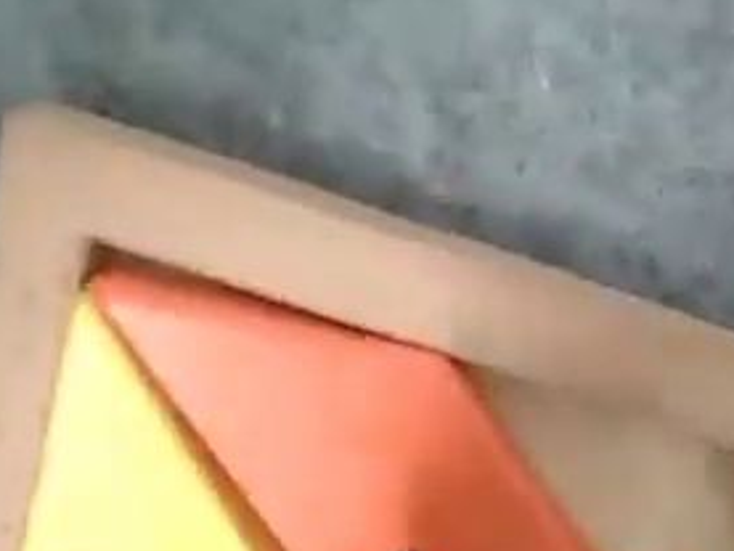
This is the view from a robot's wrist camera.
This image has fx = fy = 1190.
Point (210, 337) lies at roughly 0.119 m from the camera.
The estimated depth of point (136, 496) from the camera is 0.124 m.
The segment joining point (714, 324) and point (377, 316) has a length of 0.035 m.
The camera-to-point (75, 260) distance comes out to 0.120 m.
